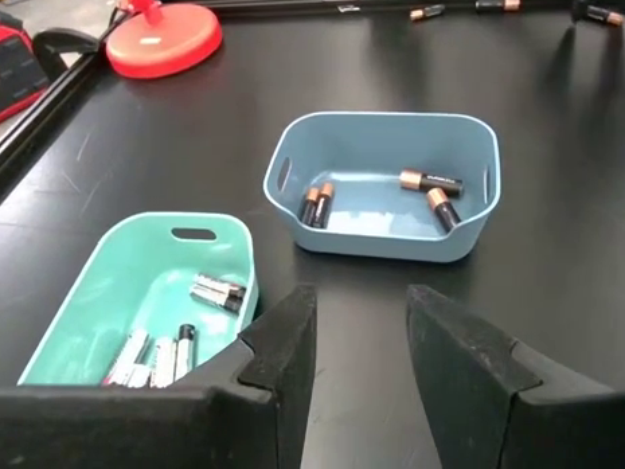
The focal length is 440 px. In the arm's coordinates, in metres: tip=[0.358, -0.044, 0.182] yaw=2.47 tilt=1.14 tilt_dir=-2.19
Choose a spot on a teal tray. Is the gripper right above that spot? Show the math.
Teal tray: pixel (90, 320)
Going straight down, the gripper lands: below the picture
Gap right in the picture ≈ -0.175 m
Gap up in the picture ≈ 0.093 m
Picture right, in the arm's axes = (cos(yaw), sin(yaw)) = (cos(2.47), sin(2.47)) = (-0.783, 0.622)
Picture up, in the arm's axes = (-sin(yaw), cos(yaw)) = (-0.622, -0.783)
Move = gap right · picture right + gap up · picture up = -0.175 · (-0.783, 0.622) + 0.093 · (-0.622, -0.783) = (0.079, -0.182) m
Target = tip + move = (0.358, -0.044) + (0.079, -0.182) = (0.437, -0.226) m
Length of the move = √(0.079² + (-0.182)²) = 0.198 m
Lined up (within 0.02 m)? 0.198 ≥ 0.02, so no
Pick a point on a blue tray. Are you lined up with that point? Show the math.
Blue tray: pixel (386, 247)
Going straight down, the gripper lands: below the picture
Gap right in the picture ≈ 0.018 m
Gap up in the picture ≈ 0.145 m
Picture right, in the arm's axes = (cos(yaw), sin(yaw)) = (cos(2.47), sin(2.47)) = (-0.783, 0.622)
Picture up, in the arm's axes = (-sin(yaw), cos(yaw)) = (-0.622, -0.783)
Move = gap right · picture right + gap up · picture up = 0.018 · (-0.783, 0.622) + 0.145 · (-0.622, -0.783) = (-0.104, -0.102) m
Target = tip + move = (0.358, -0.044) + (-0.104, -0.102) = (0.254, -0.146) m
Length of the move = √((-0.104)² + (-0.102)²) = 0.146 m
Lined up (within 0.02 m)? 0.146 ≥ 0.02, so no
